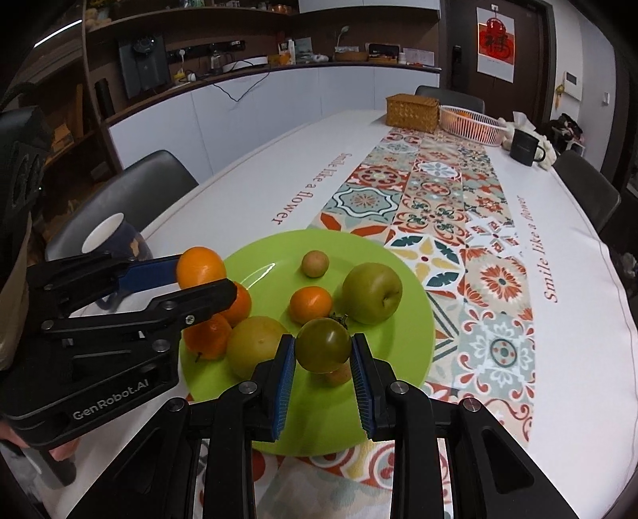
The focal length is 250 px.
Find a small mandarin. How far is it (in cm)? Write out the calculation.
Position in the image: (310, 304)
Edges: (287, 312), (331, 296)
Size in pixels = √((331 - 287)² + (312 - 296)²) = 47 px
Actual size ≈ 3.8 cm
Distance = focal length · actual size / size in pixels = 250 · 3.8 / 47 = 20.2 cm
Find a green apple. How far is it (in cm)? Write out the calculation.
Position in the image: (373, 293)
Edges: (358, 322), (383, 264)
Size in pixels = √((383 - 358)² + (322 - 264)²) = 63 px
Actual size ≈ 5.0 cm
Distance = focal length · actual size / size in pixels = 250 · 5.0 / 63 = 19.8 cm
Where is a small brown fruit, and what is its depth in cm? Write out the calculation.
Position in the image: (314, 263)
Edges: (310, 278), (319, 250)
Size in pixels = √((319 - 310)² + (278 - 250)²) = 29 px
Actual size ≈ 2.8 cm
Distance = focal length · actual size / size in pixels = 250 · 2.8 / 29 = 24.1 cm
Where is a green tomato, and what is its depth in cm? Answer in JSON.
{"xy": [323, 347], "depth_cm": 10.8}
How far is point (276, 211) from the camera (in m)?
0.35
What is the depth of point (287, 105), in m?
1.28
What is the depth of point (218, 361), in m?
0.18
